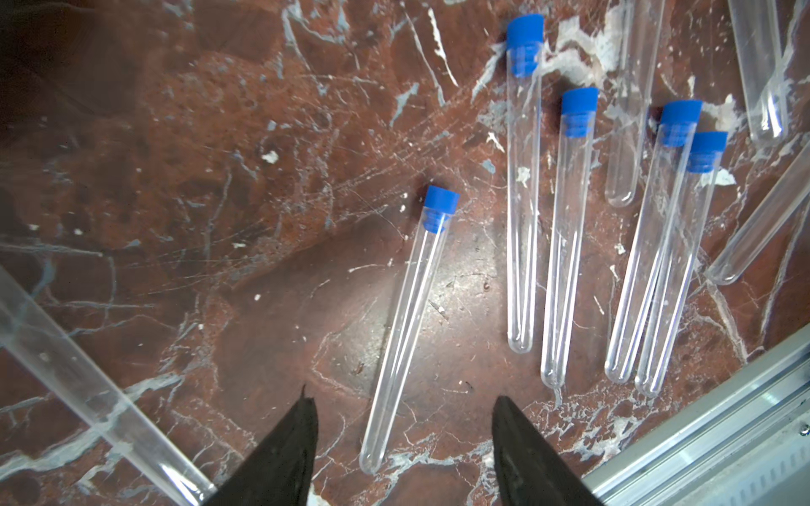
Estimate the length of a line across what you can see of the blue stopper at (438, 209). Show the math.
Real size ≈ 2.0 cm
Opposite edges: (432, 232), (444, 189)
Apparent size = √((444 − 432)² + (232 − 189)²) = 45 px
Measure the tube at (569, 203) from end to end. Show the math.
Real size ≈ 16.3 cm
Opposite edges: (550, 387), (581, 88)
Apparent size = √((581 − 550)² + (387 − 88)²) = 301 px
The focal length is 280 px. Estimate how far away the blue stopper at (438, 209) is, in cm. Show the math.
Distance from the camera = focal length × real size / apparent size = 280 × 2.0 / 45 = 12.4 cm
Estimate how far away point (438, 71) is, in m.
0.13
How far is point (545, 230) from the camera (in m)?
0.16
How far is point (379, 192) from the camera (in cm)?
14.2
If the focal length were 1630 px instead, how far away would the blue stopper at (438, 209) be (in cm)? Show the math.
Distance from the camera = focal length × real size / apparent size = 1630 × 2.0 / 45 = 72.4 cm
